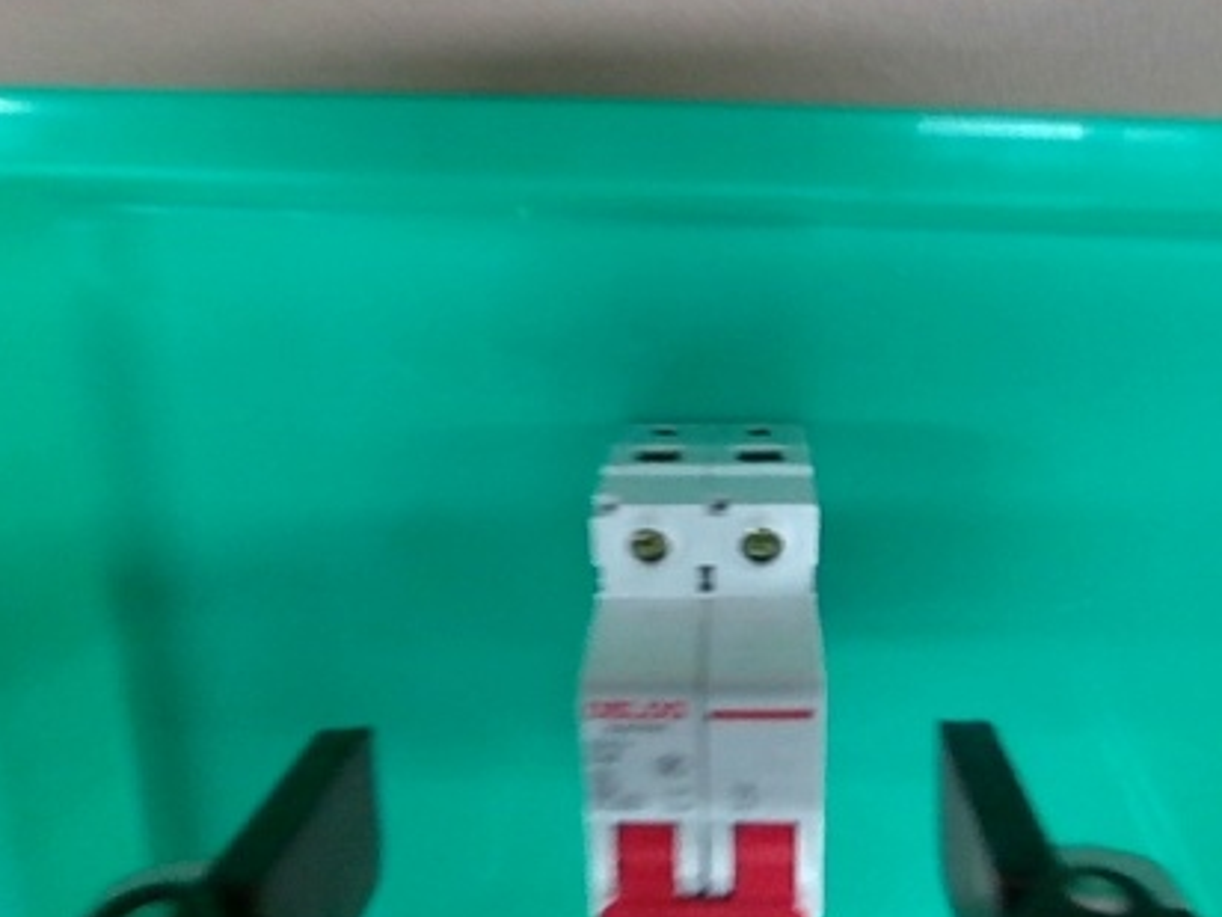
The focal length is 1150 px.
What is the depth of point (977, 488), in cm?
22.3
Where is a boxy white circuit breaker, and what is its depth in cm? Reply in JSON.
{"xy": [704, 719], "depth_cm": 16.5}
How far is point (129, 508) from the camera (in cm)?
22.9
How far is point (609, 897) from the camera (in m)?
0.17
